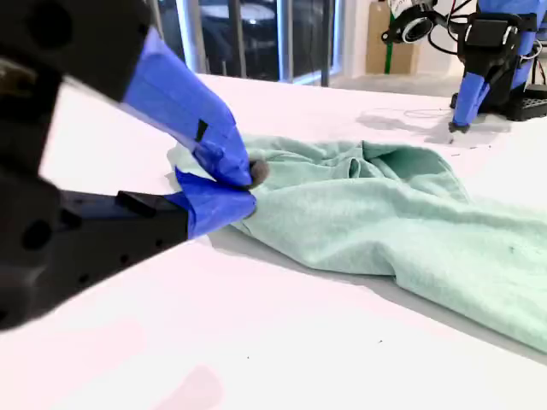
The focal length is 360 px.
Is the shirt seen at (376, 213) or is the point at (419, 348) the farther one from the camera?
the shirt seen at (376, 213)

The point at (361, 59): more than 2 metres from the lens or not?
yes

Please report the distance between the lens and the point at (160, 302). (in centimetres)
16.7 centimetres

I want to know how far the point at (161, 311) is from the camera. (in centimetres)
16.2 centimetres

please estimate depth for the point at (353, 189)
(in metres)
0.202 metres

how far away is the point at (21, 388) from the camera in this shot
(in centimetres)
13.0 centimetres

